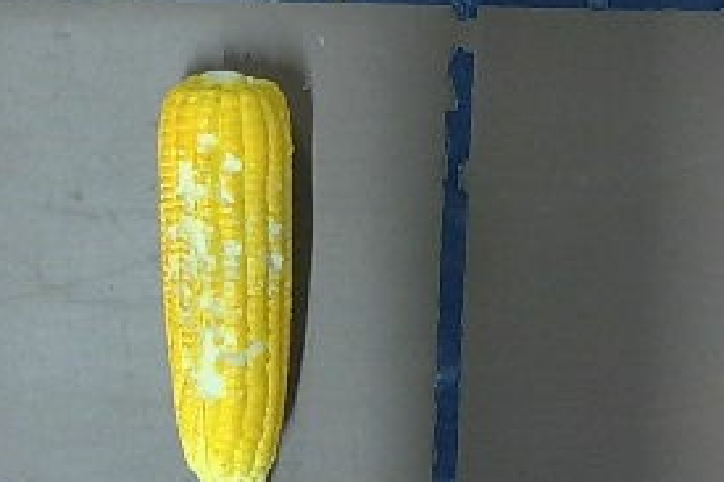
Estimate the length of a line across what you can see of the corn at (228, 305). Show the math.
Real size ≈ 5.3 cm
Edge pixels: (164, 305), (290, 305)
Apparent size = 290 - 164 = 126 px
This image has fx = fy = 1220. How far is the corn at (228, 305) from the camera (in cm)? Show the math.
Depth = focal length · real size / apparent size = 1220 · 5.3 / 126 = 51.3 cm
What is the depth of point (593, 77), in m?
0.535
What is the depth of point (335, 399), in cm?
56.0
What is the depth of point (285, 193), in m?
0.513
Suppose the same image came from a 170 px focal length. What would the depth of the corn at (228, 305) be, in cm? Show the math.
Depth = focal length · real size / apparent size = 170 · 5.3 / 126 = 7.2 cm
